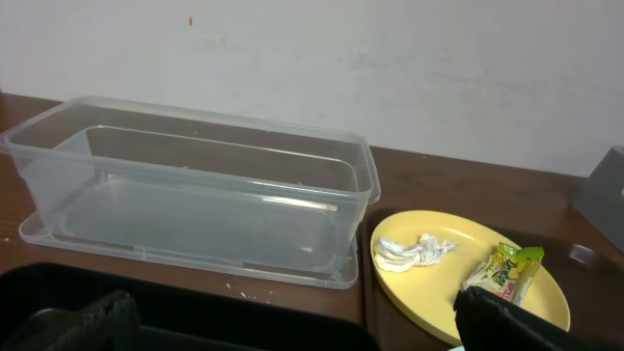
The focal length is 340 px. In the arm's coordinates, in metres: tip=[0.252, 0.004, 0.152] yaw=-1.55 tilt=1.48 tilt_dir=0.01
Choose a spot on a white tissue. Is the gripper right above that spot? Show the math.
White tissue: pixel (414, 250)
Where the gripper would land: below the image
Gap right in the image ≈ 0.147 m
Gap up in the image ≈ 0.201 m
Image right, in the arm's axes = (cos(yaw), sin(yaw)) = (cos(-1.55), sin(-1.55)) = (0.021, -1.000)
Image up, in the arm's axes = (-sin(yaw), cos(yaw)) = (1.000, 0.021)
Move = gap right · image right + gap up · image up = 0.147 · (0.021, -1.000) + 0.201 · (1.000, 0.021) = (0.204, -0.143) m
New position = tip + move = (0.252, 0.004) + (0.204, -0.143) = (0.456, -0.139) m
Length of the move = √(0.204² + (-0.143)²) = 0.249 m
Lined up (within 0.02 m)? 0.249 ≥ 0.02, so no
